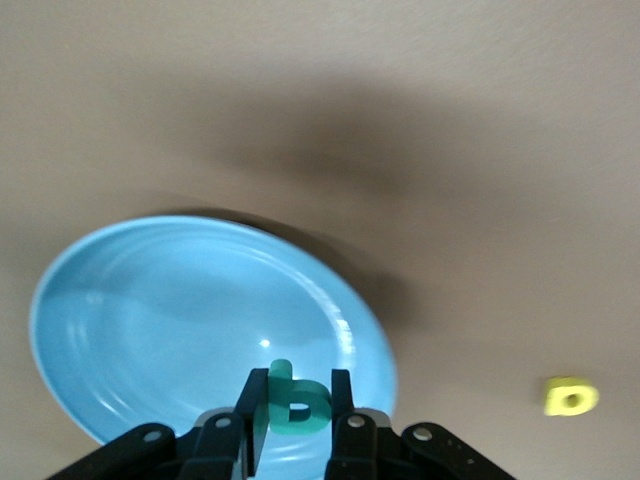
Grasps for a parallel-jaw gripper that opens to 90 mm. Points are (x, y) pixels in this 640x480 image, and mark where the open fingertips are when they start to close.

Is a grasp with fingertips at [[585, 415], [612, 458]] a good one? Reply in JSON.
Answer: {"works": false, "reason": "misses"}

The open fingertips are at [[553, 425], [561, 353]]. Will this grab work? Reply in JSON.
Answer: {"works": true}

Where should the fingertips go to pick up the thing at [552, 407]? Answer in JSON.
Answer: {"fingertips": [[524, 393], [608, 388]]}

